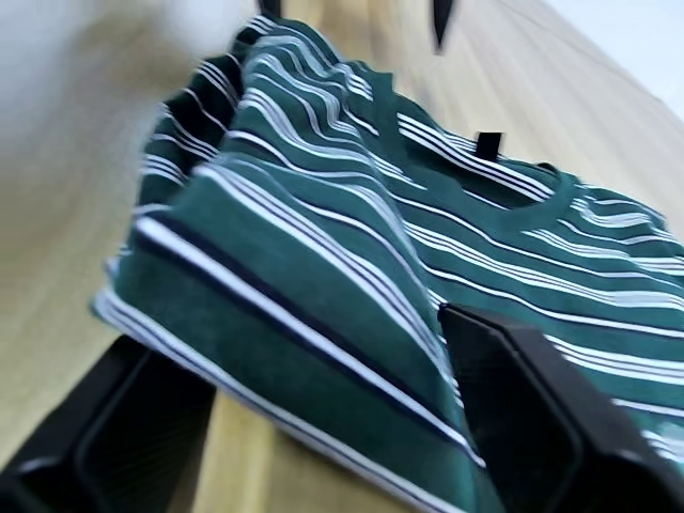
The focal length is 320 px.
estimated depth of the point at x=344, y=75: 0.192 m
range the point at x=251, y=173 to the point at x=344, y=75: 0.141 m
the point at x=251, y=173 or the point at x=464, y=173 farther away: the point at x=464, y=173
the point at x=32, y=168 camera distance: 0.110 m
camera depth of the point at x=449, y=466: 0.088 m
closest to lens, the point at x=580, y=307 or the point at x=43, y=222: the point at x=43, y=222
